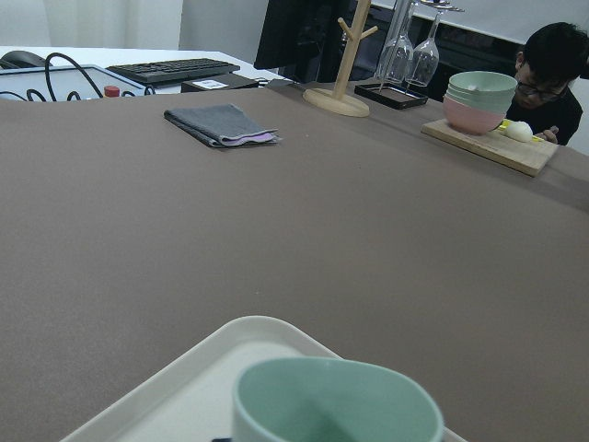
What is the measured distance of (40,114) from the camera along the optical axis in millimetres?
518

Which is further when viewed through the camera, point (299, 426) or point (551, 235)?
point (551, 235)

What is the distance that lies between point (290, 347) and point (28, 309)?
0.164 meters

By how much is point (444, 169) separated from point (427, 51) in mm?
551

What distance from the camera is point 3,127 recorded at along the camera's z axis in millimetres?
465

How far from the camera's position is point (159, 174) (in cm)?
45.7

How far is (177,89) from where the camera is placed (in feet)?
3.624

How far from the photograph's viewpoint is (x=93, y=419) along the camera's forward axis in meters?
0.199

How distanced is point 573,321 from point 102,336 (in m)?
0.399

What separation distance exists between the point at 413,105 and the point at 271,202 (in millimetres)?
787

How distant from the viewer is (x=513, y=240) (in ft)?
1.712

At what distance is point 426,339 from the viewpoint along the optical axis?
0.325 meters

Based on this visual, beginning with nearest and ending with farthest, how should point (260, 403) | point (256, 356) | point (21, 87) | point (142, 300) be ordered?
point (260, 403) < point (256, 356) < point (142, 300) < point (21, 87)

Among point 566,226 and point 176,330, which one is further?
point 566,226

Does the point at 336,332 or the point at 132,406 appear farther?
the point at 336,332

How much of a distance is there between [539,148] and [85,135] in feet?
3.018

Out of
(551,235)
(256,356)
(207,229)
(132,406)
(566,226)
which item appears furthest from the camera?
(566,226)

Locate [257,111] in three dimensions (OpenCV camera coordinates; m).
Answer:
(-0.066, -0.194, 0.745)

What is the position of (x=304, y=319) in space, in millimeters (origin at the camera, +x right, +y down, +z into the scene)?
(7, 70, 313)

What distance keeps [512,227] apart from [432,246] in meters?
0.166

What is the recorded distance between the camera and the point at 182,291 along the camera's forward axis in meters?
0.308

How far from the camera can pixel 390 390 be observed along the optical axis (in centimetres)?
18.2

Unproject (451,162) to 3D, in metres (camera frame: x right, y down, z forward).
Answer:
(0.274, -0.107, 0.751)
